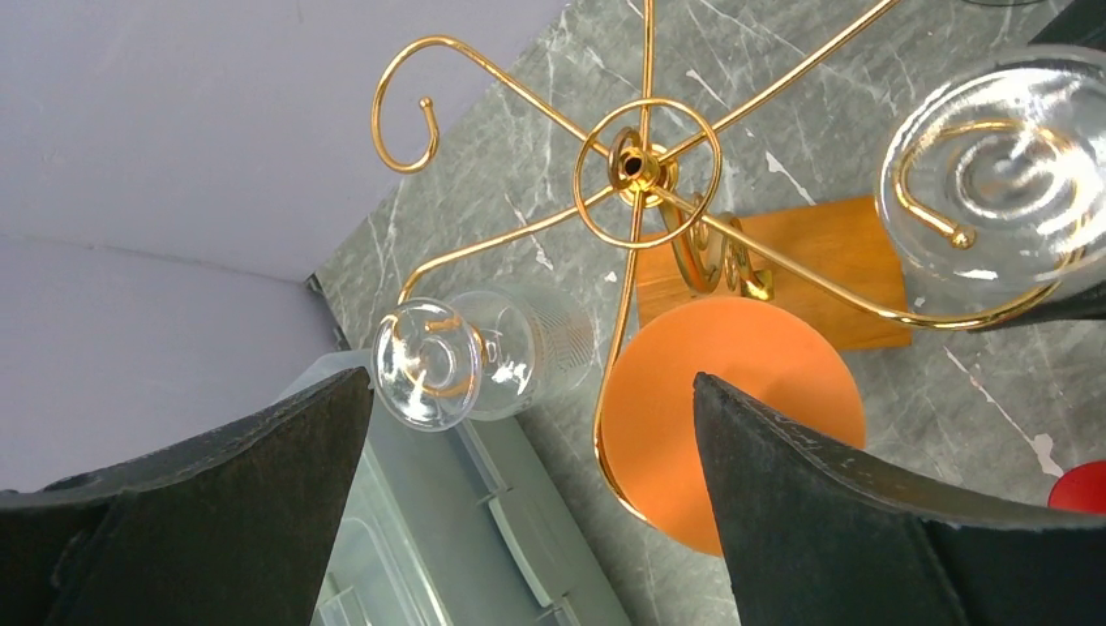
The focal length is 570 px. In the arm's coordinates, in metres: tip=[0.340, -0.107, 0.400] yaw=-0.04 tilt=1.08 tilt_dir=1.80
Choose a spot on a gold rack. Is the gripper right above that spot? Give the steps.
Gold rack: at (643, 163)
Spot straight below the gripper: (741, 389)
Offset right in the image ≈ 0.016 m (measured parallel to the ground, though from here the point appears left of the landing spot)
Offset up in the image ≈ 0.077 m
Image right, in the arm's axes = (cos(yaw), sin(yaw)) = (cos(-0.04), sin(-0.04)) = (0.999, -0.040)
Image up, in the arm's axes = (-sin(yaw), cos(yaw)) = (0.040, 0.999)
Move = offset right · image right + offset up · image up = 0.016 · (0.999, -0.040) + 0.077 · (0.040, 0.999) = (0.019, 0.076) m
Target = tip + move = (0.340, -0.107) + (0.019, 0.076) = (0.359, -0.031) m
Length of the move = √(0.019² + 0.076²) = 0.078 m
Lined up (within 0.02 m)? 0.078 ≥ 0.02, so no
